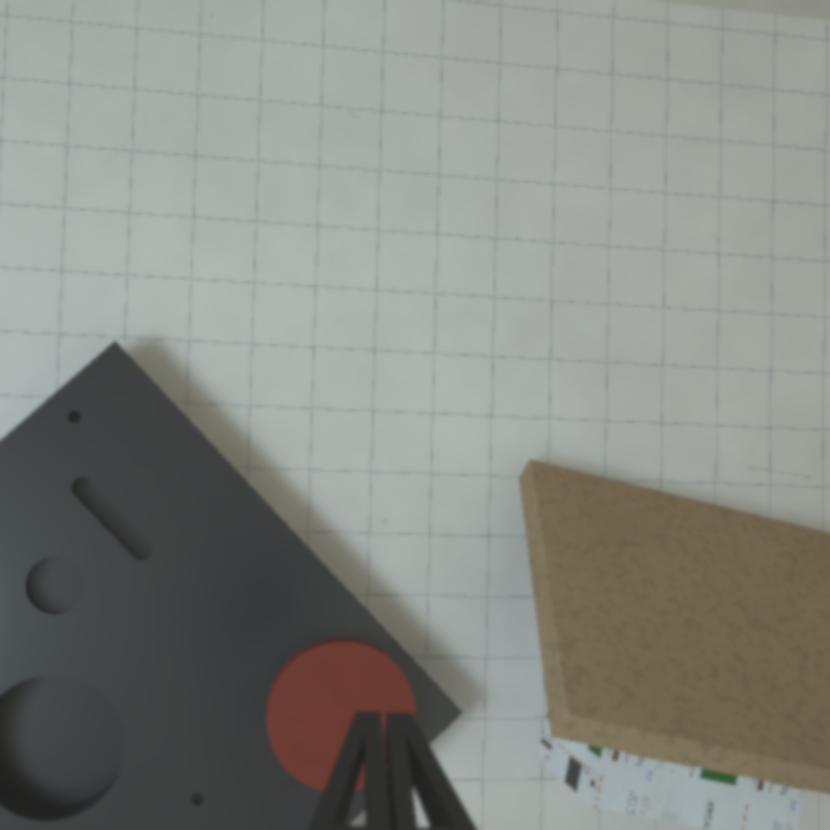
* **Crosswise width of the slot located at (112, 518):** 0.7 cm
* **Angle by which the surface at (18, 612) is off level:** 0°
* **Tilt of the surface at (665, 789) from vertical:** 90°
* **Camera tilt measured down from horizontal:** 78°
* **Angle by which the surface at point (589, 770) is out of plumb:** 2°
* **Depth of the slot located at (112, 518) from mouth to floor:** 0.5 cm
